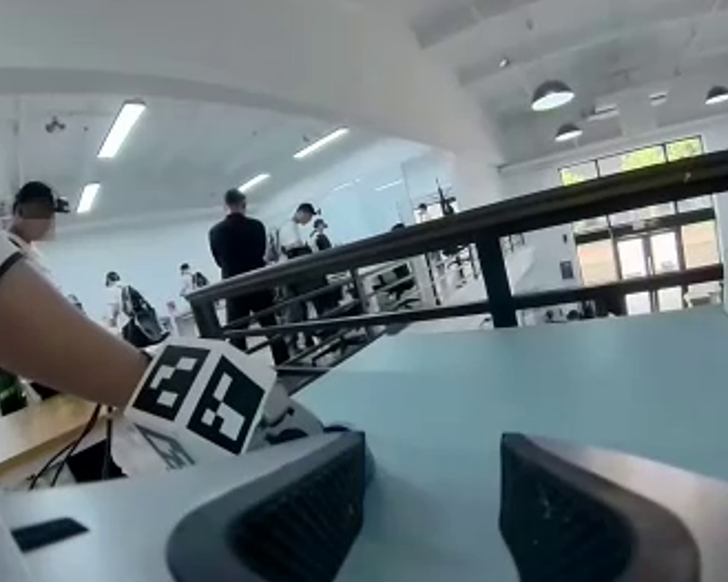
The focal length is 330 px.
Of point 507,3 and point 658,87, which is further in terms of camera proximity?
point 658,87

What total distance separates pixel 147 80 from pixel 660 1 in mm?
5980

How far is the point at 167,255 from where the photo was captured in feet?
19.32

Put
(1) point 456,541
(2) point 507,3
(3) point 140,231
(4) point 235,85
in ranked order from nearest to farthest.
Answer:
(1) point 456,541, (4) point 235,85, (2) point 507,3, (3) point 140,231

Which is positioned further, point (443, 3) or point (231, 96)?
point (443, 3)

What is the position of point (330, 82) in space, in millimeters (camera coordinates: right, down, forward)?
(-321, -1705, 2485)

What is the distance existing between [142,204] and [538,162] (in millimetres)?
7224

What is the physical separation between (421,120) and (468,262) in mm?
2235

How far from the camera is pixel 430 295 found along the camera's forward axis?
386.6 cm

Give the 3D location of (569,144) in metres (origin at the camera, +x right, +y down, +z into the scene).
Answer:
(3.666, -2.636, 4.963)

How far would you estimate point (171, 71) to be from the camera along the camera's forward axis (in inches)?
59.90

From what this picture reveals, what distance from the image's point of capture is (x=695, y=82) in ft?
10.79

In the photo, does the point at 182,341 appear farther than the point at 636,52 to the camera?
No

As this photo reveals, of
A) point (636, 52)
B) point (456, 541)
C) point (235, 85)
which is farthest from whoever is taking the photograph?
point (636, 52)

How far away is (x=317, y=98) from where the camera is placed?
236.3 cm

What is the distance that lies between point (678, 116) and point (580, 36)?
8.266 ft

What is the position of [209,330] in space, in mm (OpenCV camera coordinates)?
(-805, 211, 1704)

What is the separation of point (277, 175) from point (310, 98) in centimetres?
408.4

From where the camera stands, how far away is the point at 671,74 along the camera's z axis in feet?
11.13

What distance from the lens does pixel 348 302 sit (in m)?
2.98

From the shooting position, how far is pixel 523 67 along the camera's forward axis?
431.7cm

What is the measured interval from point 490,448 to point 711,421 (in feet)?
0.75

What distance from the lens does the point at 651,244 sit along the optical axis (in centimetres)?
507.3
